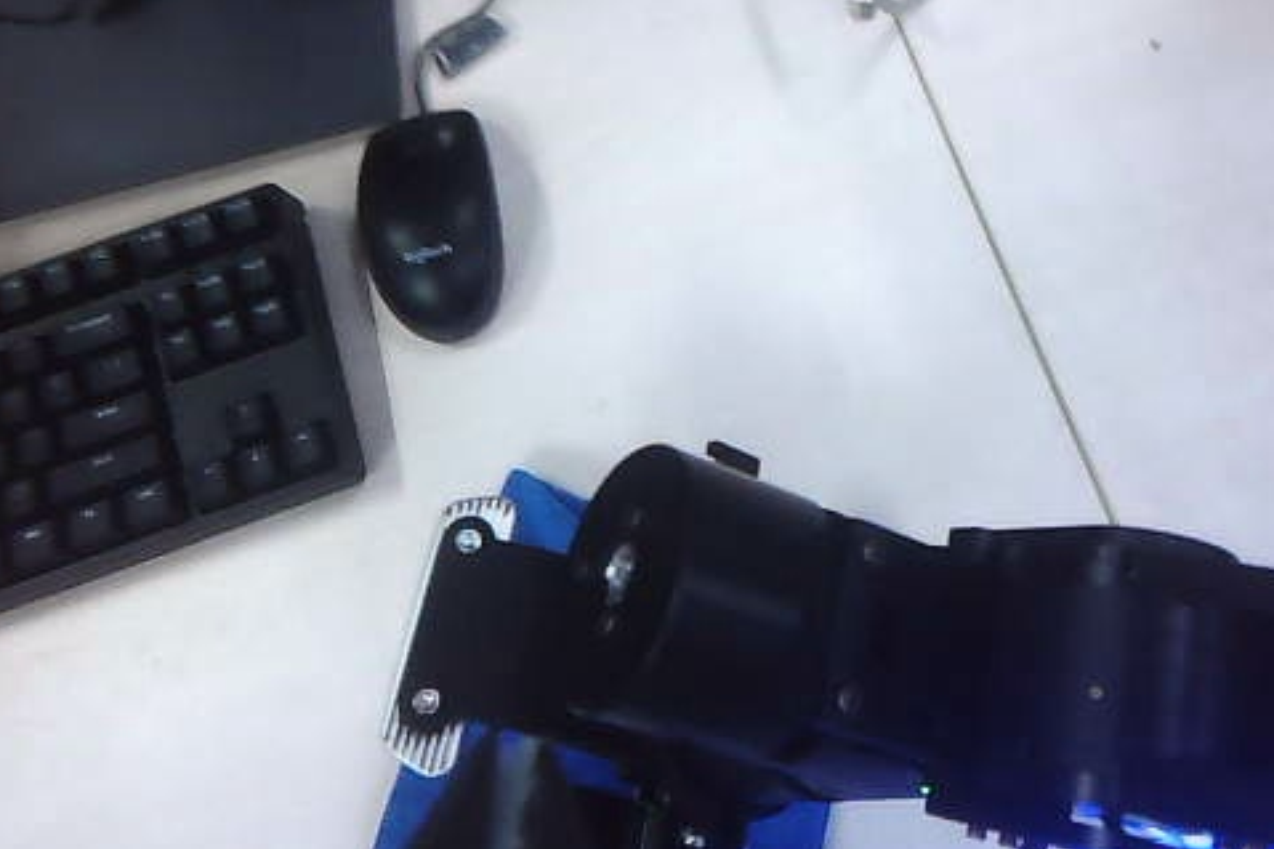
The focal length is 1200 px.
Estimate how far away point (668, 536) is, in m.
0.255
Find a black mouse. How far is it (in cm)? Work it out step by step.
Location: (429, 224)
Opposite edges: (414, 119), (446, 343)
Apparent span = √((446 - 414)² + (343 - 119)²) = 226 px
Actual span ≈ 10.4 cm
Distance from the camera = focal length · actual span / apparent span = 1200 · 10.4 / 226 = 55.2 cm
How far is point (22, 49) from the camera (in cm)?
61.1
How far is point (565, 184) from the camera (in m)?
0.550
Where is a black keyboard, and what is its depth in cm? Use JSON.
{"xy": [27, 403], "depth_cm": 50.5}
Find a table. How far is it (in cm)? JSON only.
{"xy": [716, 243], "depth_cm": 52.8}
